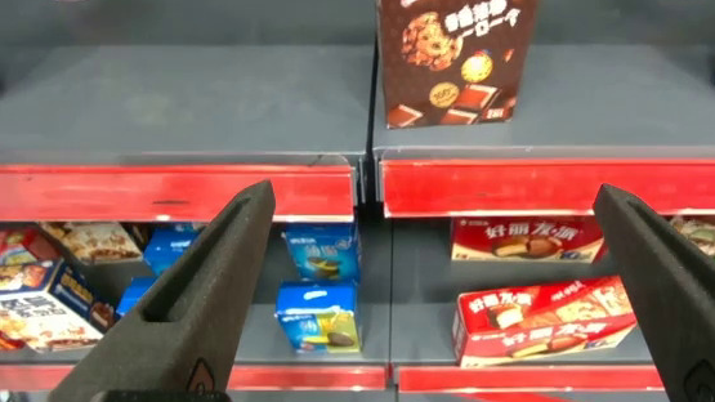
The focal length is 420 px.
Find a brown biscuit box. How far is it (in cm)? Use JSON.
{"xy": [456, 21], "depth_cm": 25.0}
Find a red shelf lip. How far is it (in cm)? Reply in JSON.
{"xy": [133, 193], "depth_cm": 29.4}
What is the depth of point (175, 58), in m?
0.367
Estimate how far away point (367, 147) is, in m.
0.307
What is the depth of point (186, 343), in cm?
7.4
